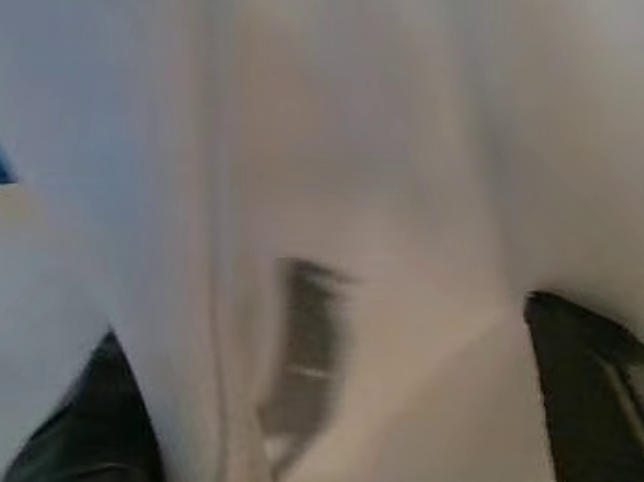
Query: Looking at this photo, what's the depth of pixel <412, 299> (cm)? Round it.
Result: 10 centimeters
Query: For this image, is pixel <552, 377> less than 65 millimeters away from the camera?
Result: No
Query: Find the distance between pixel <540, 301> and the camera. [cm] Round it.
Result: 9 centimeters
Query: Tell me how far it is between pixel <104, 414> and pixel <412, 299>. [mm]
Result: 46 millimeters
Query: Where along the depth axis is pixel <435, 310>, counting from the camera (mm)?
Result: 105 millimeters
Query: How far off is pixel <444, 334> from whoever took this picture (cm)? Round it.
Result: 11 centimeters
